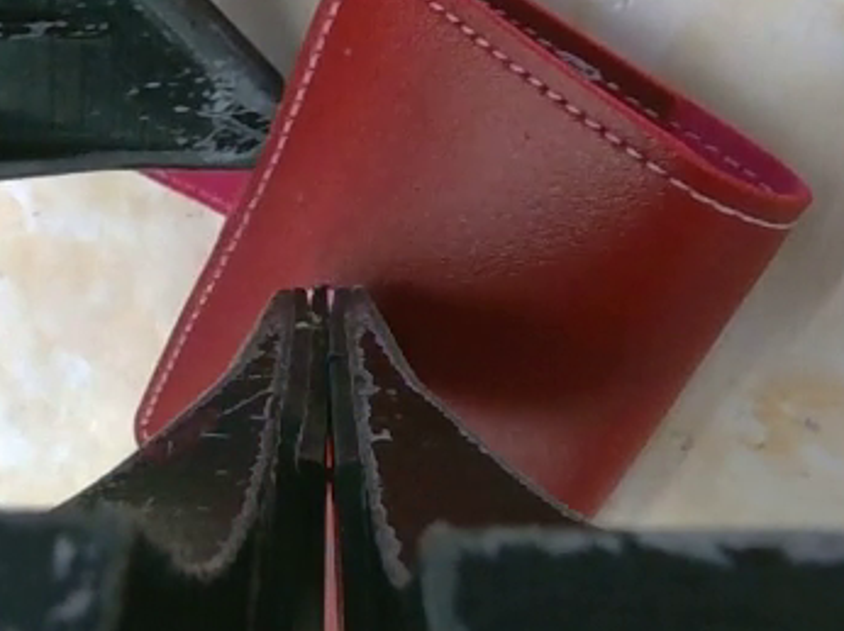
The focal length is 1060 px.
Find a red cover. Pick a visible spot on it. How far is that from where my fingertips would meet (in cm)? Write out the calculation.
Where the fingertips would meet: at (326, 311), depth ≈ 14.9 cm
Red cover: at (493, 181), depth ≈ 13.9 cm
Forward = object depth - fingertip depth = 13.9 - 14.9 = -1.0 cm
Right of the fingertips ≈ 2.2 cm
Down from the fingertips ≈ -1.8 cm
Distance = sqrt(forward^2 + right^2 + down^2) = sqrt((-1.0)^2 + 2.2^2 + (-1.8)^2) = 3.0 cm
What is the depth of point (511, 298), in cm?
14.0
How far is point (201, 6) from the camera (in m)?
0.17
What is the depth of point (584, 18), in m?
0.15
